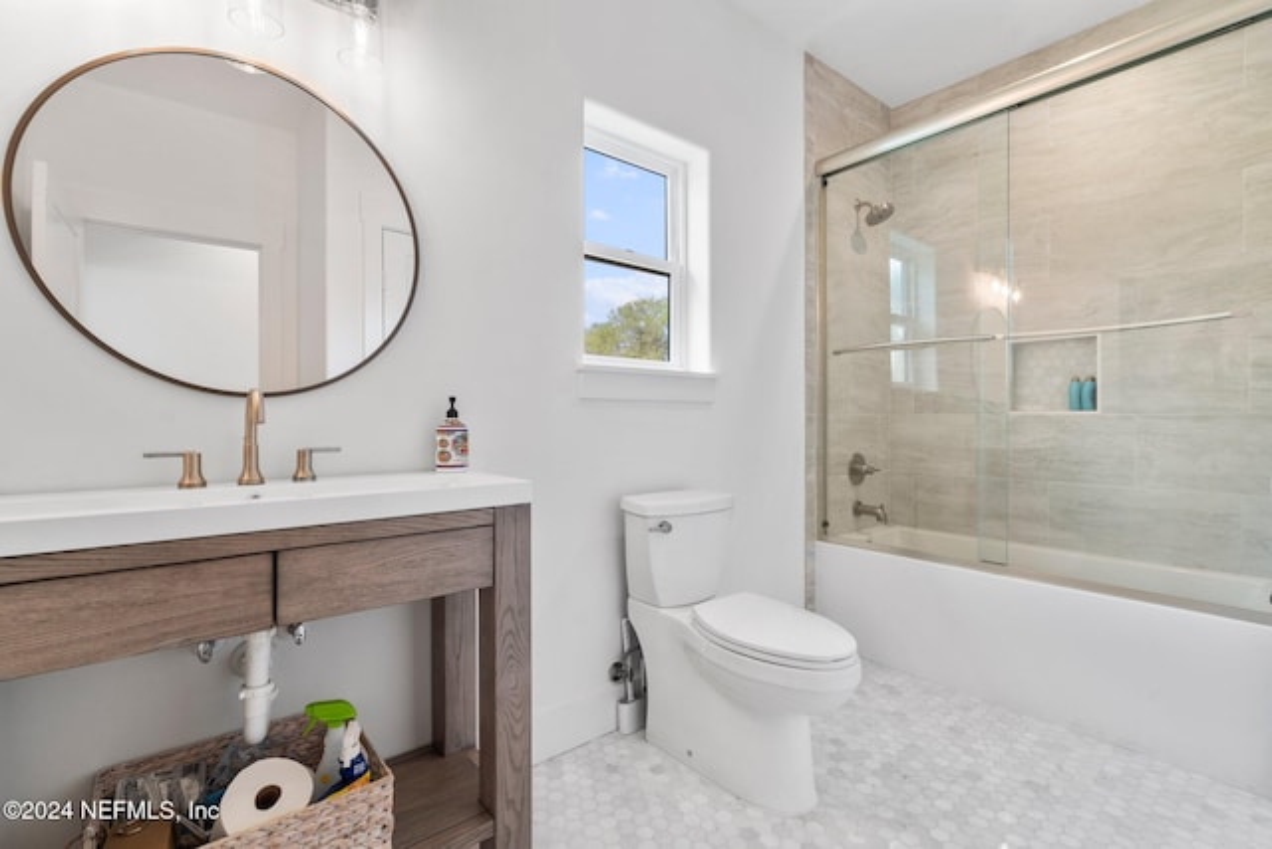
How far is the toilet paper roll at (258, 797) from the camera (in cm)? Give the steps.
Opposite edges: (219, 809), (313, 772)
Real size ≈ 17.9 cm
Size in pixels = √((313 − 219)² + (809 − 772)²) = 101 px
Focal length ≈ 590 px
Distance from the camera = focal length × real size / size in pixels = 590 × 17.9 / 101 = 104.6 cm
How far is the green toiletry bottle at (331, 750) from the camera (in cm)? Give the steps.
Opposite edges: (316, 700), (326, 794)
Real size ≈ 19.4 cm
Size in pixels = √((326 − 316)² + (794 − 700)²) = 95 px
Distance from the camera = focal length × real size / size in pixels = 590 × 19.4 / 95 = 120.5 cm
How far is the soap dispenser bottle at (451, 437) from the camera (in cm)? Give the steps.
Opposite edges: (451, 396), (451, 469)
Real size ≈ 18.4 cm
Size in pixels = 469 − 396 = 73 px
Distance from the camera = focal length × real size / size in pixels = 590 × 18.4 / 73 = 148.7 cm
